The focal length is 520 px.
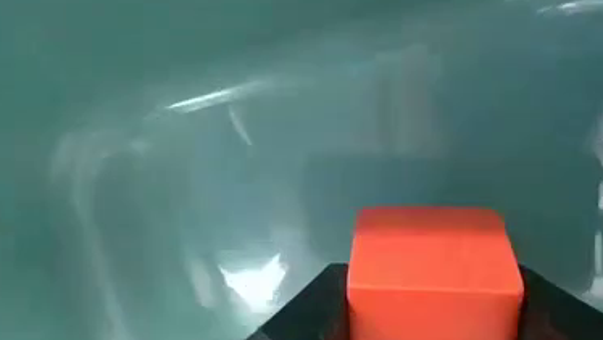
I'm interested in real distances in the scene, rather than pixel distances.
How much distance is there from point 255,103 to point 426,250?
2.49 inches

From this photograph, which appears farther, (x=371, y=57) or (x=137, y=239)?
(x=137, y=239)

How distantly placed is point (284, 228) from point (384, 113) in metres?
0.04

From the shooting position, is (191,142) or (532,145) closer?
(532,145)

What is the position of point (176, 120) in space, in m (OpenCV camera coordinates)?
(-0.033, -0.013, 0.147)

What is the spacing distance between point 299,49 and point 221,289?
0.229 ft

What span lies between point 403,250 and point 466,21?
0.06 meters

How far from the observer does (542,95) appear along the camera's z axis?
114 mm

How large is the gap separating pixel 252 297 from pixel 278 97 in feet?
0.18

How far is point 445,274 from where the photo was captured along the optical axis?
0.09 m

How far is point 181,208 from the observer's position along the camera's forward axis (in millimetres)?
150

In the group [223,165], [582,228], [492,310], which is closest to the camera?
[492,310]

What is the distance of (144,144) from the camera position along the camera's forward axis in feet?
0.50

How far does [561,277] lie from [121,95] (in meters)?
0.12

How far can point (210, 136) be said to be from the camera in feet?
0.47

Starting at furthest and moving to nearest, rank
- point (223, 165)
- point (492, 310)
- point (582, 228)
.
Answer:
point (223, 165)
point (582, 228)
point (492, 310)

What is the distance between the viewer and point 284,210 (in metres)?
0.14

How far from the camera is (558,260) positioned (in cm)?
11.8

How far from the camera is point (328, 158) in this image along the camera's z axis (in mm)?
132

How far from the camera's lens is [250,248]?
0.15m

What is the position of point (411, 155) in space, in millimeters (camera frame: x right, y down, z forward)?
(27, -4, 125)

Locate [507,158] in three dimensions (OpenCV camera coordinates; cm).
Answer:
(4.8, -0.3, 11.7)

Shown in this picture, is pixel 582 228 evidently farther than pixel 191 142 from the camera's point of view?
No
